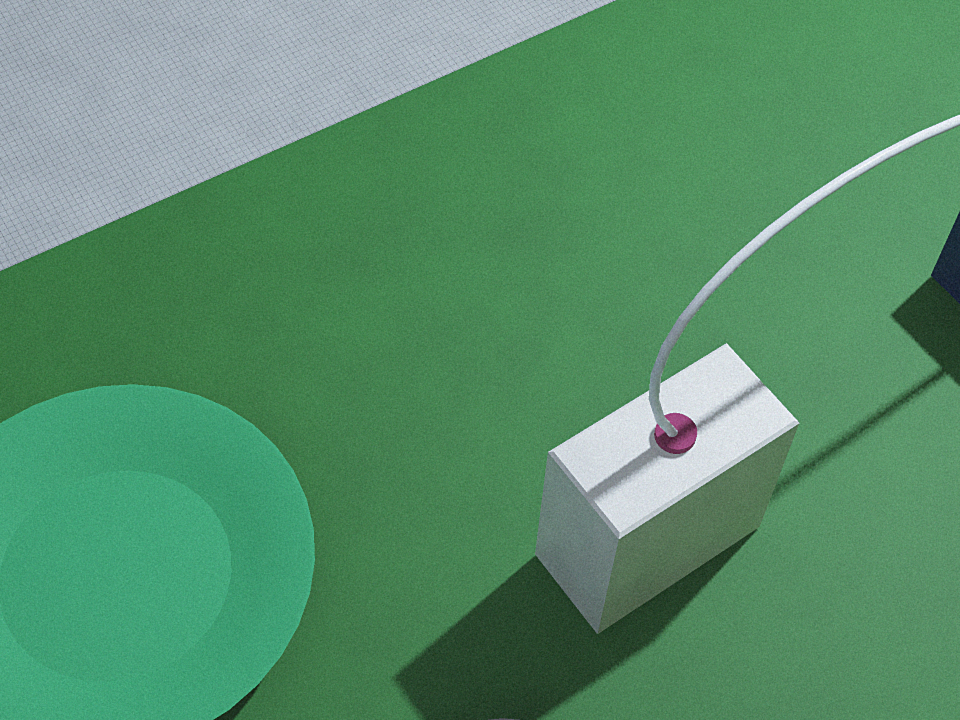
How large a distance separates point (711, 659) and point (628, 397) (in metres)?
0.176

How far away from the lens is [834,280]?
41.73 inches

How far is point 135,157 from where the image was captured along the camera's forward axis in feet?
7.028

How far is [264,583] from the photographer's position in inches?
36.31

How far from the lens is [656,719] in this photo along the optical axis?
898 millimetres

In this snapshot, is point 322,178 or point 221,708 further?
point 322,178

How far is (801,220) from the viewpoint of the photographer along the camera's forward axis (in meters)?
1.085

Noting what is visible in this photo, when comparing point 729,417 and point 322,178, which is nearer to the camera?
point 729,417

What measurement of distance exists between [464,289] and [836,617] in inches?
12.23

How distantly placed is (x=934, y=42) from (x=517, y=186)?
0.333 m

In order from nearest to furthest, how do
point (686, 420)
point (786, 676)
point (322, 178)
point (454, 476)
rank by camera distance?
point (686, 420) < point (786, 676) < point (454, 476) < point (322, 178)

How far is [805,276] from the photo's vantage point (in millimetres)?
1061

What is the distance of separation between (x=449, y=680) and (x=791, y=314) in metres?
0.331

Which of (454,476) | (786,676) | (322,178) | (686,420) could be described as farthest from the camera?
(322,178)

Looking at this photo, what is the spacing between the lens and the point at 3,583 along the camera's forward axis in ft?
3.039

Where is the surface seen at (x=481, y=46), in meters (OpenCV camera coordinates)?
(0.002, -0.436, 2.263)

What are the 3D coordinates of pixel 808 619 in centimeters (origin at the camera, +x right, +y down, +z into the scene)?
(18.8, 14.9, 93.2)

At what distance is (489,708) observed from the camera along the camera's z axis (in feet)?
2.948

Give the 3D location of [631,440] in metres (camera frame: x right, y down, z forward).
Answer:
(0.079, 0.042, 0.847)

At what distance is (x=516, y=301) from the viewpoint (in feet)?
3.427

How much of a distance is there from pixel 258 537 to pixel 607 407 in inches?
8.99

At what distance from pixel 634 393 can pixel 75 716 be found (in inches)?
15.02

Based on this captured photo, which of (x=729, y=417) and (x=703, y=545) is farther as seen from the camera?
(x=703, y=545)
